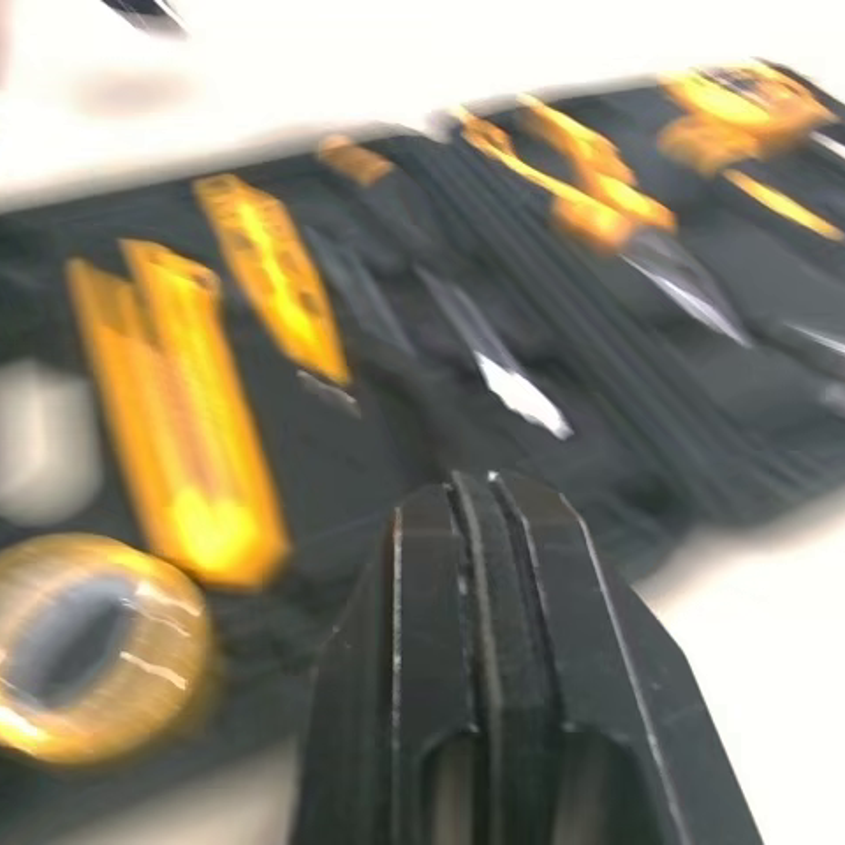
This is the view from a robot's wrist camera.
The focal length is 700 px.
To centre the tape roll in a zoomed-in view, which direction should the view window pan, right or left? Left
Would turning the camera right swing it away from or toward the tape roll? Away from
